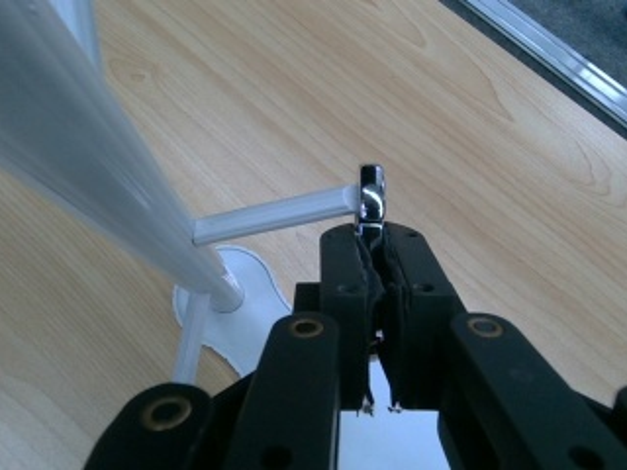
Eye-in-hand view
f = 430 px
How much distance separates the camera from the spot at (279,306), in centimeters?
25.0 cm
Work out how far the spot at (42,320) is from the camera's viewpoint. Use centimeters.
25.1 cm
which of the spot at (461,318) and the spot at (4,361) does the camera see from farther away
the spot at (4,361)
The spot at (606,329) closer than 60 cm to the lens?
yes
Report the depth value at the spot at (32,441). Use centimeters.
23.4 cm
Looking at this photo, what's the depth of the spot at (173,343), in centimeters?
24.9 cm
